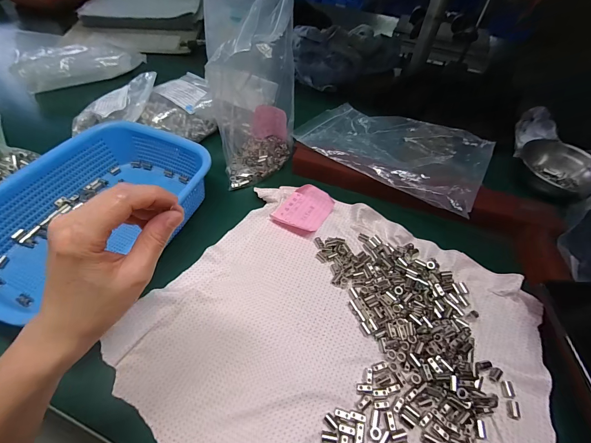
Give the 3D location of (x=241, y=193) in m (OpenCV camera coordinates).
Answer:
(-0.087, -0.045, 0.474)

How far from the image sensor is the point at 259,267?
388 millimetres

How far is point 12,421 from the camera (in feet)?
0.609

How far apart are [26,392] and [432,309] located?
0.364 m

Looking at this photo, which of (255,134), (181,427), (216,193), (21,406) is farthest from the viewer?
(255,134)

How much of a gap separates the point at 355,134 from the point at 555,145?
32.8cm

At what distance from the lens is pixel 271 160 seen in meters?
0.499

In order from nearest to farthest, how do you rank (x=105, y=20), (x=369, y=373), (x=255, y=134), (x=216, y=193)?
(x=369, y=373), (x=216, y=193), (x=255, y=134), (x=105, y=20)

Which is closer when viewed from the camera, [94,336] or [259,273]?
[94,336]

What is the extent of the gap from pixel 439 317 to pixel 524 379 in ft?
0.326

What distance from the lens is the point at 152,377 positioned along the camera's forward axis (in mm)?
299

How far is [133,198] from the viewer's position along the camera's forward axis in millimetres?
180

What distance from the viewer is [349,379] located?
1.011ft

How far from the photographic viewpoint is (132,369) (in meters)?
0.302

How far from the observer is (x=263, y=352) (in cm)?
32.2

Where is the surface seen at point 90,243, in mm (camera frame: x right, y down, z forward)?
(-118, 13, 169)

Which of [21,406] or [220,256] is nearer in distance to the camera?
[21,406]

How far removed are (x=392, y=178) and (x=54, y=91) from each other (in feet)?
2.407

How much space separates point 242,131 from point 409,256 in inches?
14.17

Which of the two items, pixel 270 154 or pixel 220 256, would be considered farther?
pixel 270 154

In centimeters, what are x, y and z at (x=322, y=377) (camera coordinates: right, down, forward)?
(2.8, 16.4, 30.7)

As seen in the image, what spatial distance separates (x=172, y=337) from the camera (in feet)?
1.066
